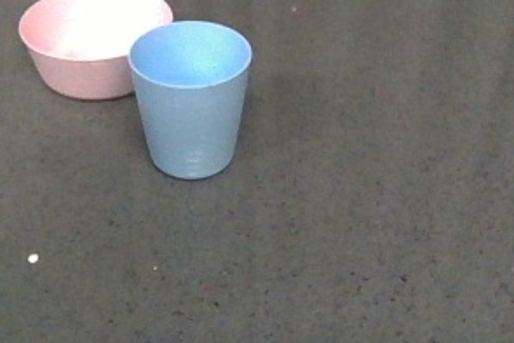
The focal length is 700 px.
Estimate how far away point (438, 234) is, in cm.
40.5
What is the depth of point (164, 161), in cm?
44.3
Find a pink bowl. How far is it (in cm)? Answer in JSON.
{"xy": [81, 32], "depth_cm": 58.3}
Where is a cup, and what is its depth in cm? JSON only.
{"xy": [189, 67], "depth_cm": 46.8}
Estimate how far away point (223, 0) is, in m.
0.654
